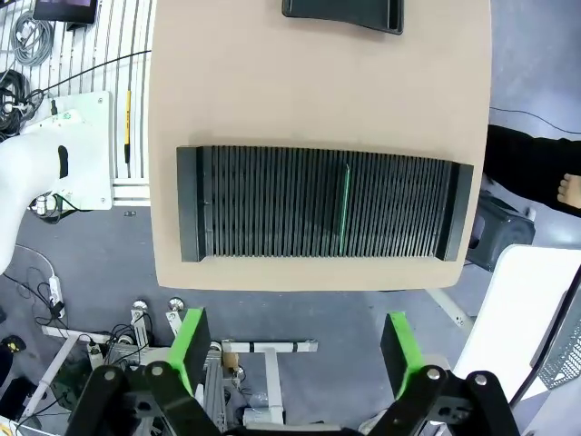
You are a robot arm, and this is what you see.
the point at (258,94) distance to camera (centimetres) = 46.8
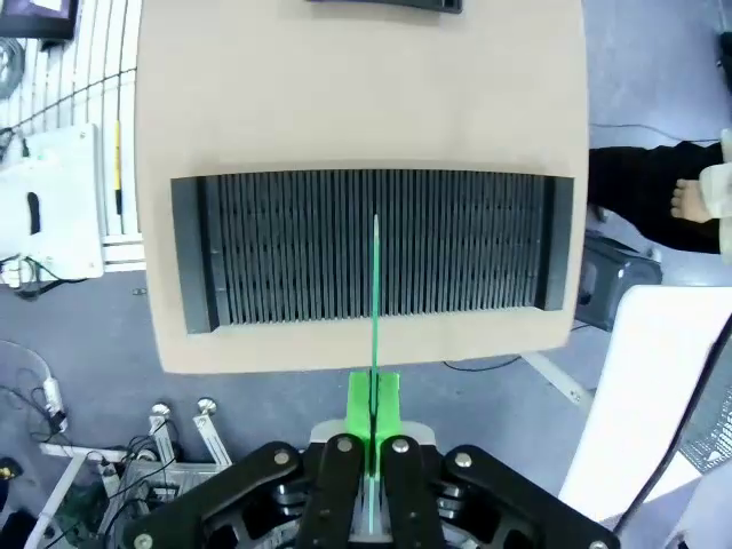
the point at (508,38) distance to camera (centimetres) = 45.0
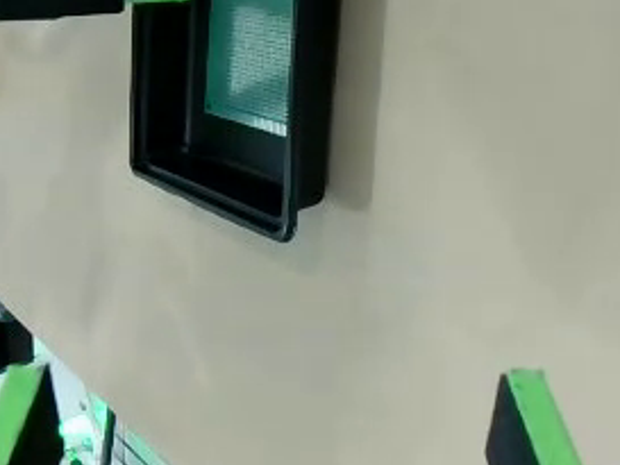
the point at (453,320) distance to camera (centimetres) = 31.0
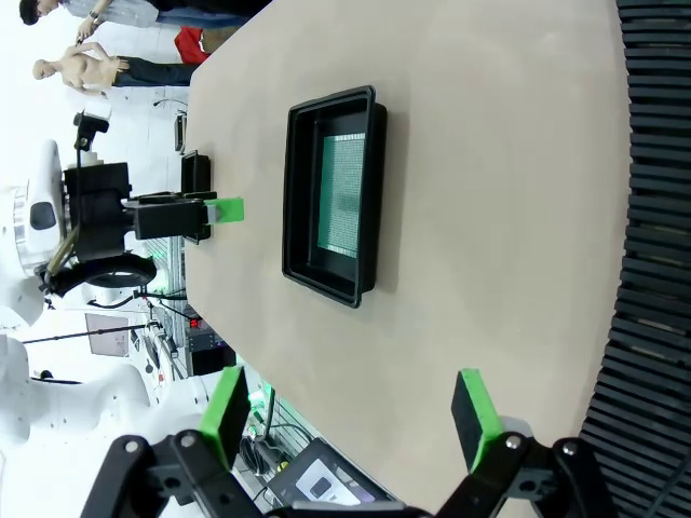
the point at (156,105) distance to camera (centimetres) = 294.0
